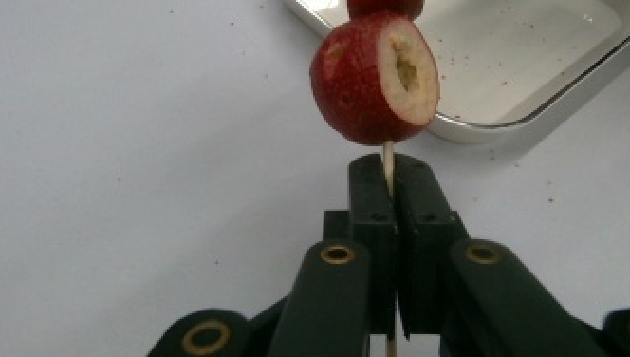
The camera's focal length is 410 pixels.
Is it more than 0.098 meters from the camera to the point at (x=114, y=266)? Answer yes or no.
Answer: Yes.
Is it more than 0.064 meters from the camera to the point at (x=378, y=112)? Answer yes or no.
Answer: Yes.
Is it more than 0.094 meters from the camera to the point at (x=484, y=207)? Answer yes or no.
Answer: Yes.
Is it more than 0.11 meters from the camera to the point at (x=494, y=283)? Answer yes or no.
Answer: No.
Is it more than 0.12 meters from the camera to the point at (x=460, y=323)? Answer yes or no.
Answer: No.
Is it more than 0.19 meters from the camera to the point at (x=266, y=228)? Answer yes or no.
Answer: No.
